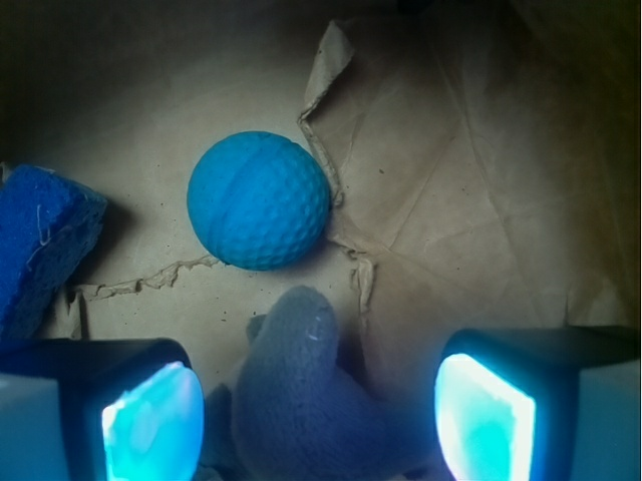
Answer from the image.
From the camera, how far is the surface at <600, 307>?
9.4cm
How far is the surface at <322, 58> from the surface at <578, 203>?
8.7cm
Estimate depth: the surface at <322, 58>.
9.3cm
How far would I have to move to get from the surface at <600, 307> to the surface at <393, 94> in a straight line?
9.3cm
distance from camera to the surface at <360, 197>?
10.8cm
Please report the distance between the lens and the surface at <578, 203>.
9.4cm
